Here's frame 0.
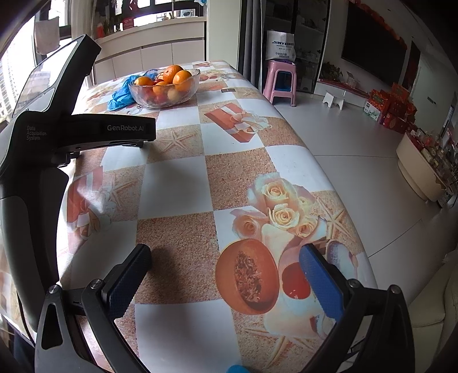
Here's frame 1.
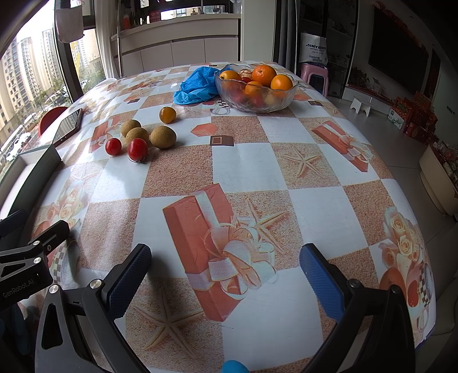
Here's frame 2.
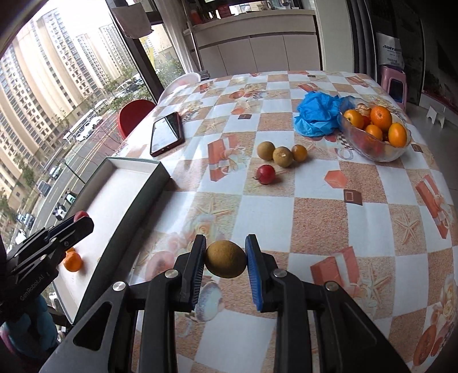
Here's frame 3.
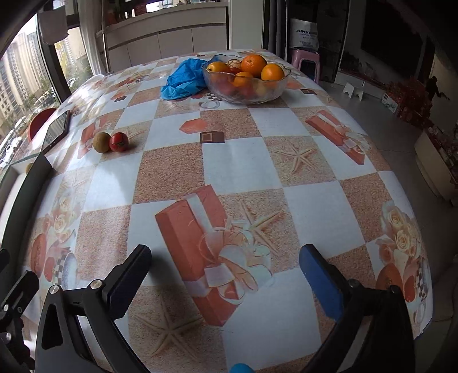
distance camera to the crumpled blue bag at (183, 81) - 22.5 cm
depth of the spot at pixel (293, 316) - 8.8 cm
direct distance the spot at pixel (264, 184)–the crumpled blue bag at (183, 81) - 21.1 cm
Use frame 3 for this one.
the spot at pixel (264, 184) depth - 14.5 cm
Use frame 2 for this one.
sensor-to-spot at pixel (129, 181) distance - 30.4 cm
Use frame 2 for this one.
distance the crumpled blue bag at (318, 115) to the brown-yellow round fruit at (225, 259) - 25.5 cm
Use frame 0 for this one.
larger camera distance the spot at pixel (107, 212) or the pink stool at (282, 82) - the pink stool at (282, 82)
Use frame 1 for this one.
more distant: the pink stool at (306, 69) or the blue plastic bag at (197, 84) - the pink stool
